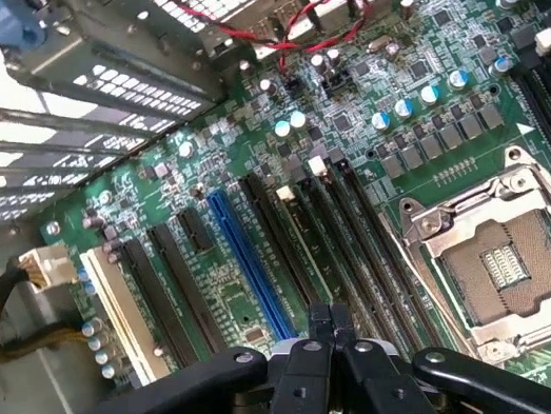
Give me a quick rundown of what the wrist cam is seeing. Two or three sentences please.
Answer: The camera looks down at a green circuit board mounted inside a metal computer case. A row of long slots in black, blue and off-white runs across the middle, with a metal-framed CPU socket on the right. Black gripper fingers reach in from the bottom edge, and red and black wires cross the top.
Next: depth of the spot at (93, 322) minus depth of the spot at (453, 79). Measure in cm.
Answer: 6.3
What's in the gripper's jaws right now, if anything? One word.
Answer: Nothing
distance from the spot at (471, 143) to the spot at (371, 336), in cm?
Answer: 11.0
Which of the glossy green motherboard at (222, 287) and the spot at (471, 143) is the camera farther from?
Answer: glossy green motherboard at (222, 287)
